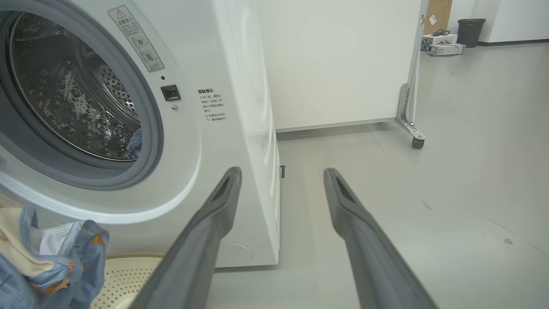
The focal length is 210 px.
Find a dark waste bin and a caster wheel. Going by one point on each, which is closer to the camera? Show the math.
Dark waste bin: at (469, 28), depth ≈ 206.9 cm
Caster wheel: at (418, 143), depth ≈ 87.6 cm
Comparison: 87.6 < 206.9
Closer: caster wheel
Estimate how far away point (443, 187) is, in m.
0.696
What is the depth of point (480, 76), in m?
1.491
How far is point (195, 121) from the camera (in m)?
0.313
